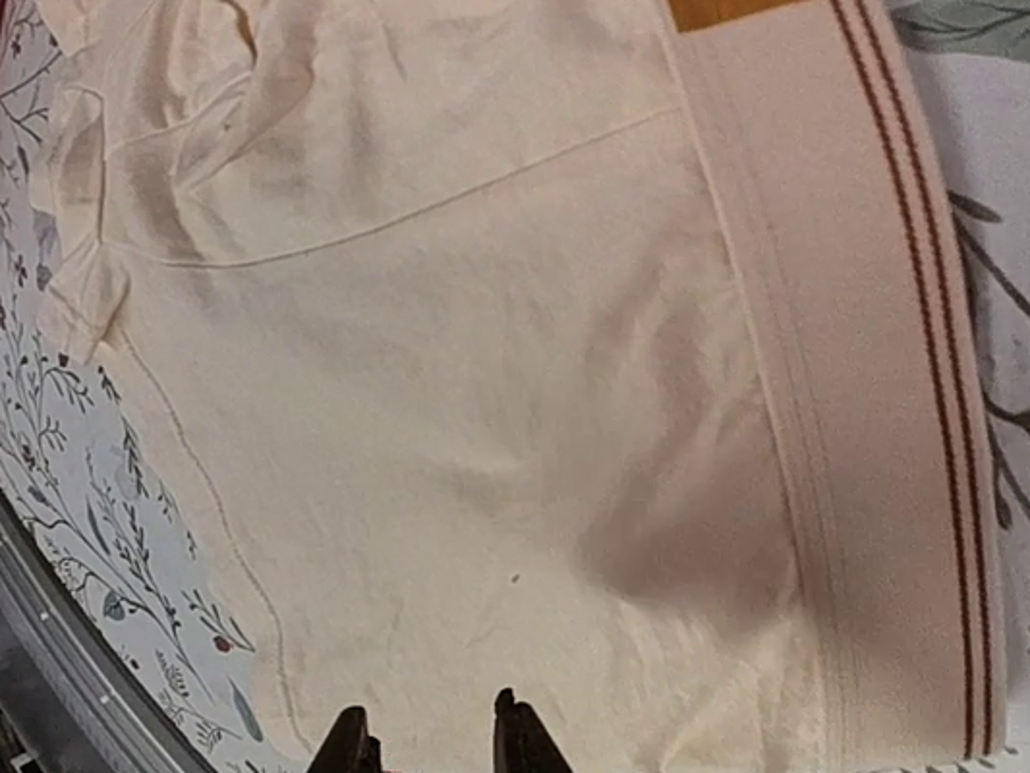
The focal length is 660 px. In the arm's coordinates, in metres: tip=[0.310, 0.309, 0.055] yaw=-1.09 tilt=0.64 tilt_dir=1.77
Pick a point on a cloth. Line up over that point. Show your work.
Cloth: at (408, 290)
Going straight down, the gripper lands at: (566, 593)
Error right in the image ~ -0.037 m
Error up in the image ~ 0.060 m
Image right, in the arm's axes = (cos(yaw), sin(yaw)) = (cos(-1.09), sin(-1.09)) = (0.462, -0.887)
Image up, in the arm's axes = (-sin(yaw), cos(yaw)) = (0.887, 0.462)
Move = error right * image right + error up * image up = -0.037 * (0.462, -0.887) + 0.060 * (0.887, 0.462) = (0.036, 0.061) m
Target = tip + move = (0.310, 0.309) + (0.036, 0.061) = (0.346, 0.370) m
Distance to move = sqrt(0.036**2 + 0.061**2) = 0.071 m
Lined up before the move (within 0.02 m)? 0.071 >= 0.02, so no
